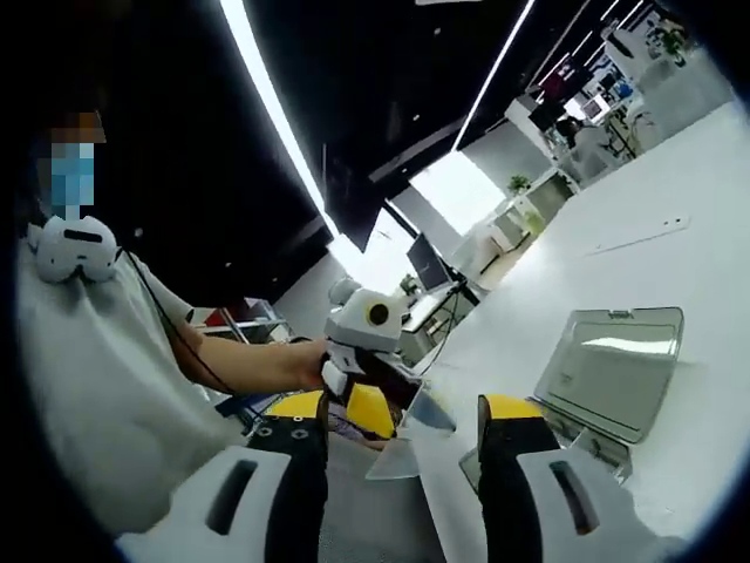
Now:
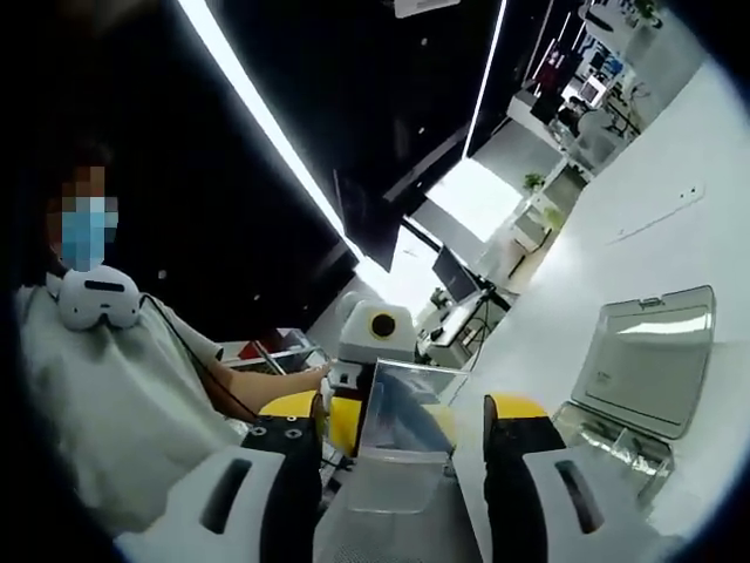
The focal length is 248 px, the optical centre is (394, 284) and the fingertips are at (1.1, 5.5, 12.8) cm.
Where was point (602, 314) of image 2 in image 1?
[571, 320]
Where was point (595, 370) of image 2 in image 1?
[559, 371]
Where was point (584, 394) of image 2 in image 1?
[546, 392]
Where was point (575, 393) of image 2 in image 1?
[538, 390]
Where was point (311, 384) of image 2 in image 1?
[285, 359]
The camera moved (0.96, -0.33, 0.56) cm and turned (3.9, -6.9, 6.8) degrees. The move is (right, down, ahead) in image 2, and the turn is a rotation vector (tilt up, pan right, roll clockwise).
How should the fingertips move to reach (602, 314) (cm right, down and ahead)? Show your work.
In image 1: (571, 320)
Lens distortion: too large to triangulate
Depth by eye ≈ 21.6 cm
Right of the camera ≈ 24.9 cm
Down from the camera ≈ 3.6 cm
From the fingertips = (right, down, depth) - fingertips = (24.9, 3.6, 21.6) - (1.1, 5.5, 12.8) = (23.8, -1.9, 8.8) cm
Between the fingers? no
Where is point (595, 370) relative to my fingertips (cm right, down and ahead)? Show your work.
In image 1: (559, 371)
Lens distortion: too large to triangulate
Depth by eye ≈ 19.5 cm
Right of the camera ≈ 22.4 cm
Down from the camera ≈ 9.5 cm
From the fingertips = (right, down, depth) - fingertips = (22.4, 9.5, 19.5) - (1.1, 5.5, 12.8) = (21.3, 4.0, 6.7) cm
Between the fingers? no
